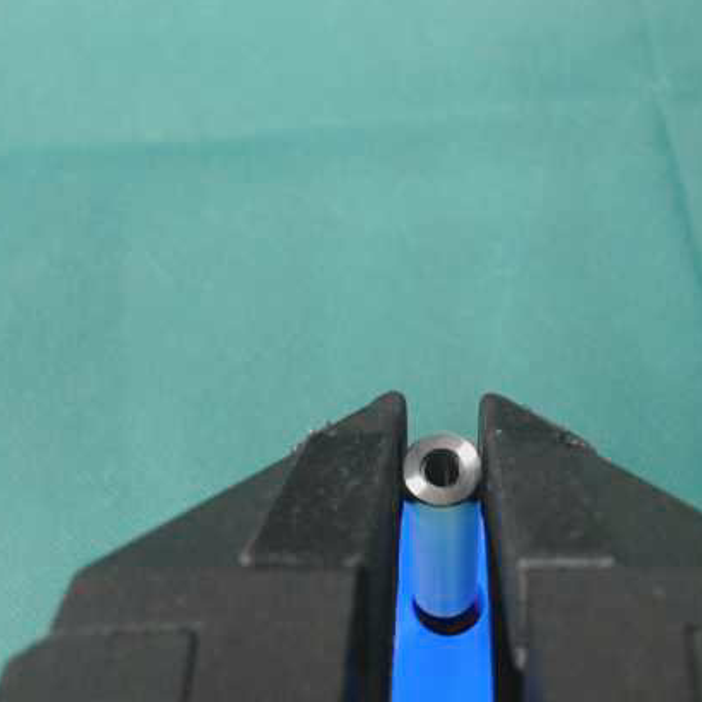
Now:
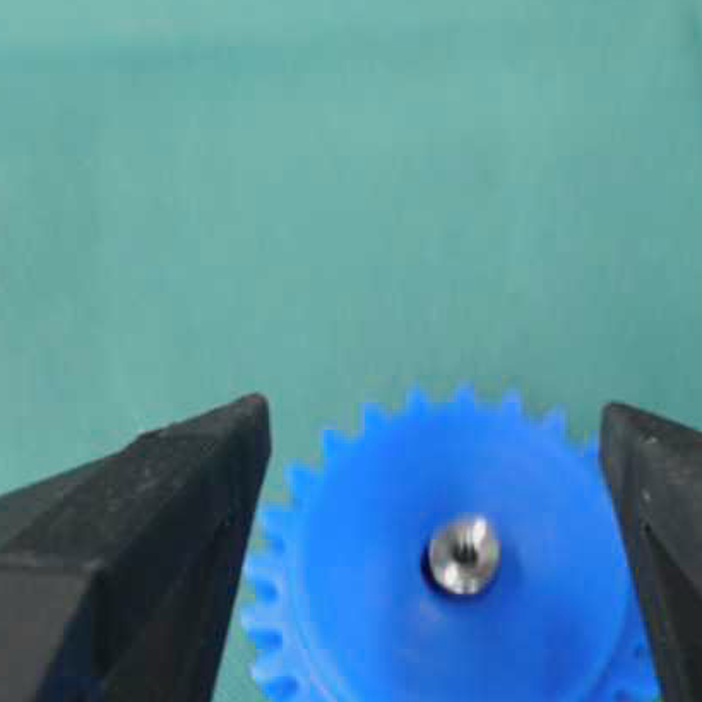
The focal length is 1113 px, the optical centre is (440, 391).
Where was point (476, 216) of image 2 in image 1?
[469, 294]
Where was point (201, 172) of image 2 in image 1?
[221, 257]
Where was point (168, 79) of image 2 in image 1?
[191, 175]
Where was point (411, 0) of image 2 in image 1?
[408, 102]
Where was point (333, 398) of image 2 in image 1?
hidden
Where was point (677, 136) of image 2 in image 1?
[647, 220]
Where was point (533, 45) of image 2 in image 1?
[517, 141]
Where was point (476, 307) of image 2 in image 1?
[470, 375]
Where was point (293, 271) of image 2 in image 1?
[305, 345]
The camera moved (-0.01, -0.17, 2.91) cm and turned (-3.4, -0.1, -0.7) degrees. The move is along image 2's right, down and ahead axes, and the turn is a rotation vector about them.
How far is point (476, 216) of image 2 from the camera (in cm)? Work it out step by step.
In image 1: (469, 294)
Lens distortion: small
Without the rotation = (469, 294) rotated by (3.4, 0.1, 0.7) degrees = (473, 227)
Shift in y = 227 − 216 = 11 px
Pixels from centre = 227 − 391 = -164 px
Depth = (focal length × move down − pixels from centre × move ahead) ÷ shift = (1113 × (-0.17) − (-164) × 2.91) ÷ 11 = (-189.21 − (-477.24)) ÷ 11 = 288.03 ÷ 11 = 26.2 cm
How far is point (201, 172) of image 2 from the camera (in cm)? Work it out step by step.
In image 1: (221, 257)
Lens distortion: small
Without the rotation = (221, 257) rotated by (3.4, 0.1, 0.7) degrees = (223, 187)
Shift in x = 223 − 201 = 22 px
Pixels from centre = 223 − 440 = -217 px
Depth = (focal length × move right − pixels from centre × move ahead) ÷ shift = (1113 × (-0.01) − (-217) × 2.91) ÷ 22 = (-11.13 − (-631.47)) ÷ 22 = 620.34 ÷ 22 = 28.2 cm
